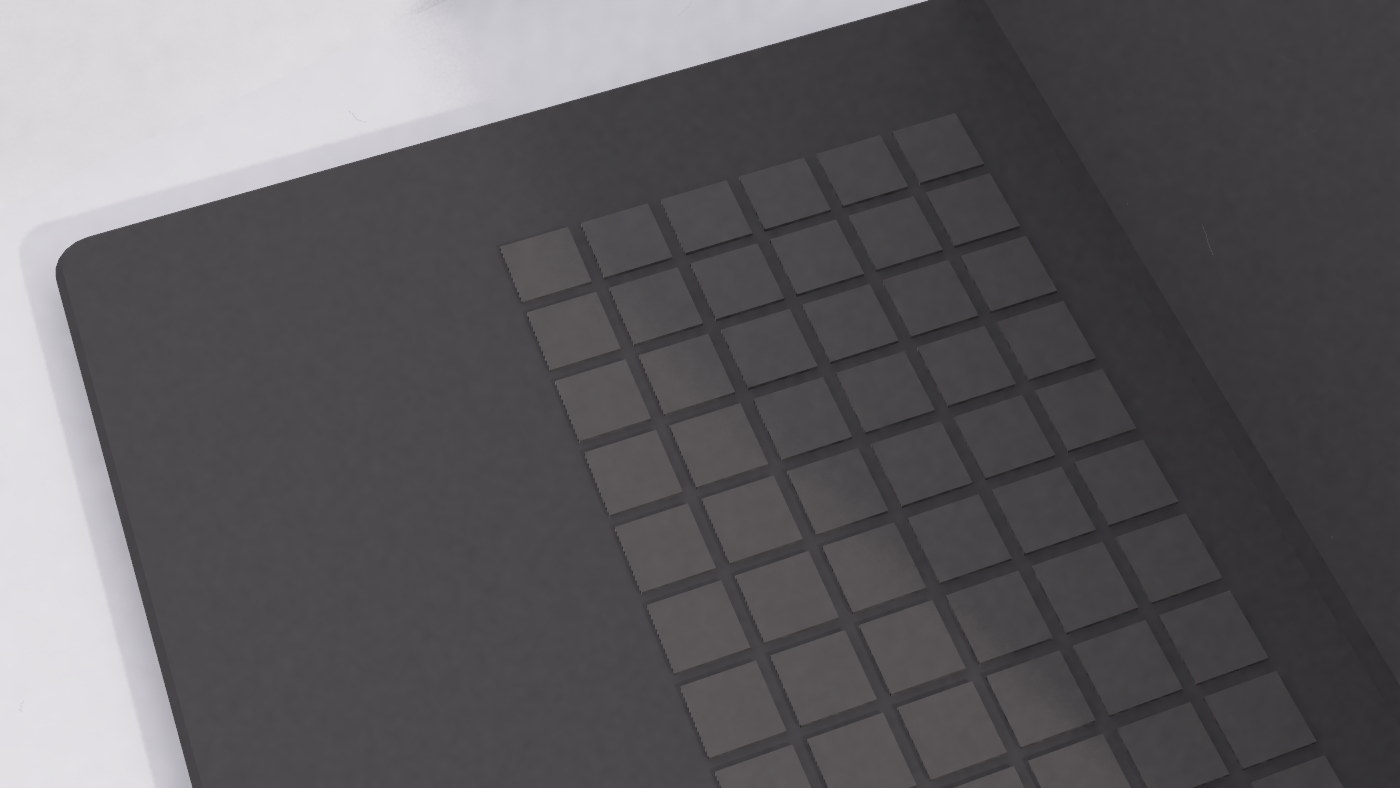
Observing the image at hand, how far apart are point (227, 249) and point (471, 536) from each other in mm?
93

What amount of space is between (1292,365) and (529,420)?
156 mm

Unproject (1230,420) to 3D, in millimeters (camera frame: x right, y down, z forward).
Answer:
(111, 6, 449)

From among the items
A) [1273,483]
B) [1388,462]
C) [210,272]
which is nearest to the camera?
[1388,462]

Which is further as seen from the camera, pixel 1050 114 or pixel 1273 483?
pixel 1050 114

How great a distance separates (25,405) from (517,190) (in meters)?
0.12

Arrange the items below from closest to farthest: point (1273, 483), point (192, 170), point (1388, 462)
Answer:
point (1388, 462), point (1273, 483), point (192, 170)

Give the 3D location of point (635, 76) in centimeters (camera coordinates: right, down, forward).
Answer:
(-1.6, -7.7, 52.0)

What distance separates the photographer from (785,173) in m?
0.49

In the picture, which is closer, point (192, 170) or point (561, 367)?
point (561, 367)

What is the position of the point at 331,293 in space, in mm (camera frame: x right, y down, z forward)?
(-81, -22, 470)

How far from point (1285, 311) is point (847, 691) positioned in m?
0.11

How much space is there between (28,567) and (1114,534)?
8.85 inches

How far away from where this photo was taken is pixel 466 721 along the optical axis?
0.41 metres

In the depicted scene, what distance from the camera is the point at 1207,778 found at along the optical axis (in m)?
0.41

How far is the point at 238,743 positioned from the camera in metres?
0.41

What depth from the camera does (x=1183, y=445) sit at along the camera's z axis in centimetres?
45.1

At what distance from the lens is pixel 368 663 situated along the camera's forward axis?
0.42m

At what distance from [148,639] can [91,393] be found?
56mm

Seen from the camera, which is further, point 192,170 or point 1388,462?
point 192,170

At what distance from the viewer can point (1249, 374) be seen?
436 mm

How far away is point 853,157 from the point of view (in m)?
0.49

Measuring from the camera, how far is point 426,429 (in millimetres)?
451
